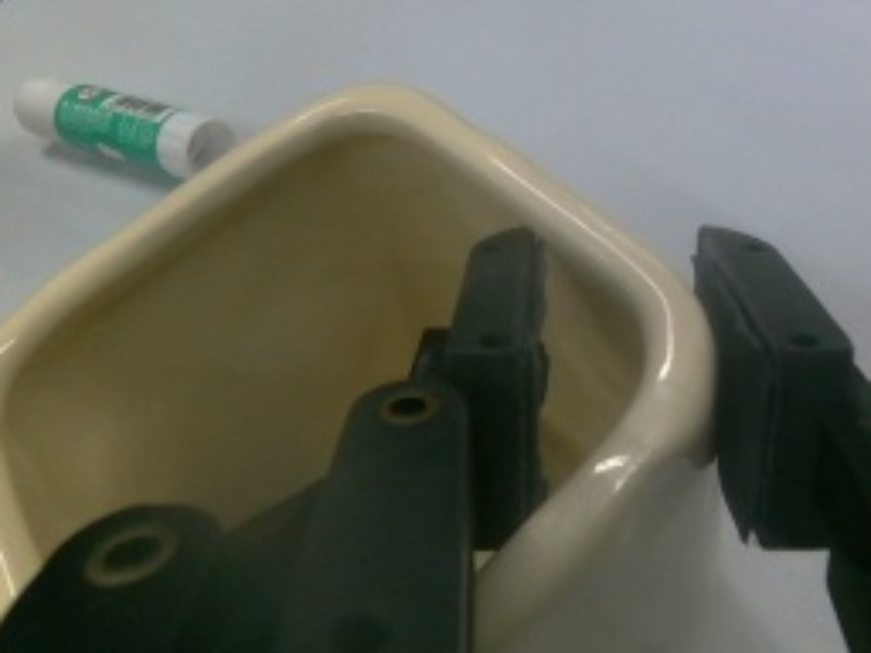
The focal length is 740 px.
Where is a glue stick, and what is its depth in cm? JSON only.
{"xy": [96, 117], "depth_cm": 27.1}
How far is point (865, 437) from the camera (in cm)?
6.7
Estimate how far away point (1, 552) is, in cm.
6.9
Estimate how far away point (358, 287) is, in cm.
13.4
